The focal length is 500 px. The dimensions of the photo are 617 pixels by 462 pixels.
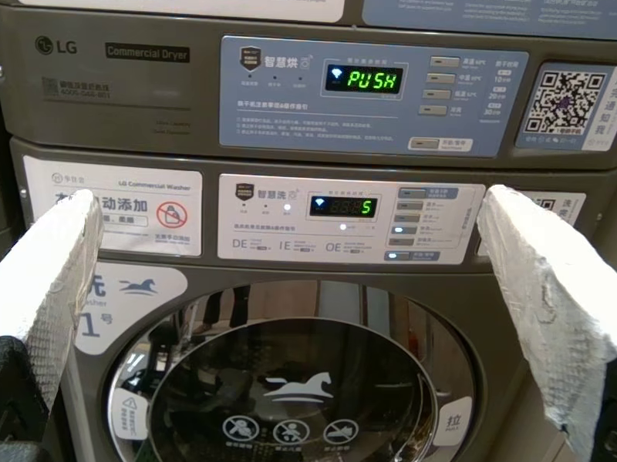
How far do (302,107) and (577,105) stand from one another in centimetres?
26.8

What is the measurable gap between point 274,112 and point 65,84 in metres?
0.197

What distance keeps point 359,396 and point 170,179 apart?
0.417 meters

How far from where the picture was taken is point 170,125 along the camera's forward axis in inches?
18.44

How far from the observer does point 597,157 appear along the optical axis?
0.553m

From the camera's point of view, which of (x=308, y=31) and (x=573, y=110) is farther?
(x=573, y=110)

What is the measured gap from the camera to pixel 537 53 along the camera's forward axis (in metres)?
0.476

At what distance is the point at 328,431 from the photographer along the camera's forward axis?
749mm

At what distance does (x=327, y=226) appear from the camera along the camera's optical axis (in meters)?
0.543

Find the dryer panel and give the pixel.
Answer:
[372, 93]

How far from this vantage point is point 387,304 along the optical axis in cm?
62.4

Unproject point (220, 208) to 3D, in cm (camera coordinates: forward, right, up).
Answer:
(52.1, -9.4, 2.4)

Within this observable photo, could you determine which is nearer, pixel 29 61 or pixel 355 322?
pixel 29 61

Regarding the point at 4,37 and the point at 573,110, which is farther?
the point at 573,110

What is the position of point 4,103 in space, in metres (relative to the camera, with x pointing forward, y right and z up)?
(0.468, -0.305, 0.128)

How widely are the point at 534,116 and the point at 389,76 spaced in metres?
0.156

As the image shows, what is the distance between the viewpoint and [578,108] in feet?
1.692

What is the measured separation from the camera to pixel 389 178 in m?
0.521

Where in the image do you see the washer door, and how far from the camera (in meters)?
(295,399), 0.711 meters
